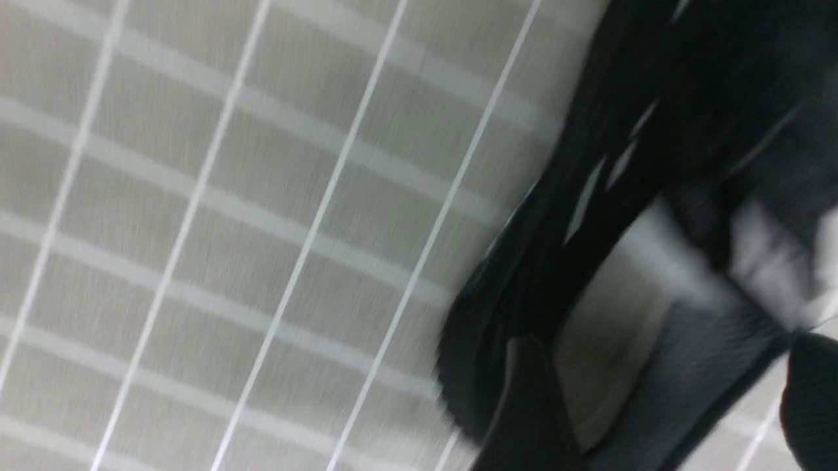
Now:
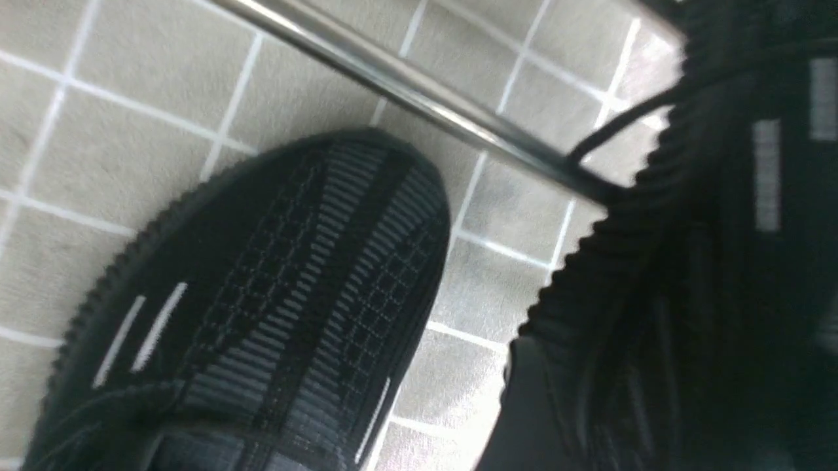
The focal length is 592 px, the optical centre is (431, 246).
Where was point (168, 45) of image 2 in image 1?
out of view
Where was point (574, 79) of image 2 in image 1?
out of view
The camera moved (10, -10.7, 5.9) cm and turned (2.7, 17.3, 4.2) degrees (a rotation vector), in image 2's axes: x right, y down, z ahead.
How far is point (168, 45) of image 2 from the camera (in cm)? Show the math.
In image 1: out of view, so can't triangulate
Depth by eye ≈ 19.7 cm
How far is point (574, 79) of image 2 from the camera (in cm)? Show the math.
In image 1: out of view, so can't triangulate
Depth by eye ≈ 25.4 cm
